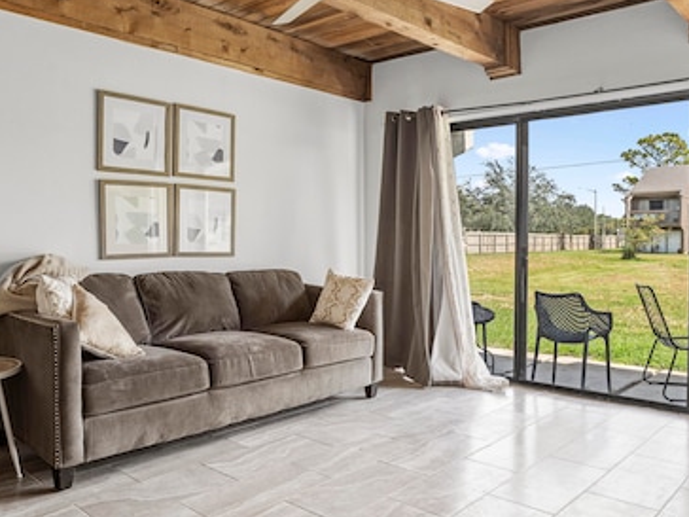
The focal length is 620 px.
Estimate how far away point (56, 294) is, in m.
2.961
